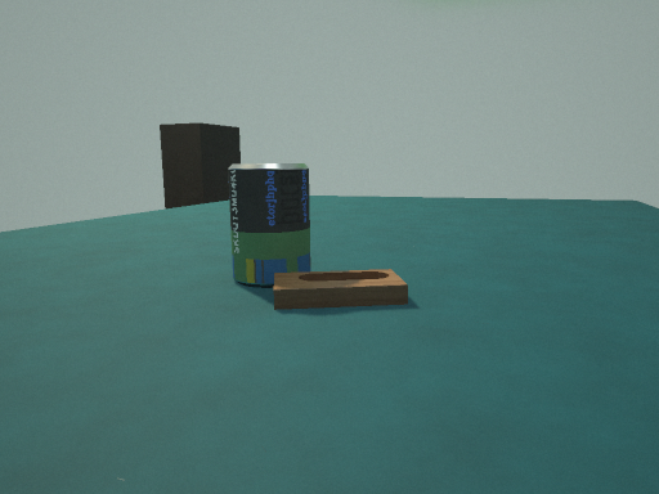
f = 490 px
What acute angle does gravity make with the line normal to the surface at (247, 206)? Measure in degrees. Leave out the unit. 90
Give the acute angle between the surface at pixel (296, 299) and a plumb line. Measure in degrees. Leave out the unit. 0
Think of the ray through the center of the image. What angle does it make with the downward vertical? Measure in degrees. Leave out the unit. 80
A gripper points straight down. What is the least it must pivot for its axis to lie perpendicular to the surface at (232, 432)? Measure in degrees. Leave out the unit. 0
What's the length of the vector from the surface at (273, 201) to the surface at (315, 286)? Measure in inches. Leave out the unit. 3.6
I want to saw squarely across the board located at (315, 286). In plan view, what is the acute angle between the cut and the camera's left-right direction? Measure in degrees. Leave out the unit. 84
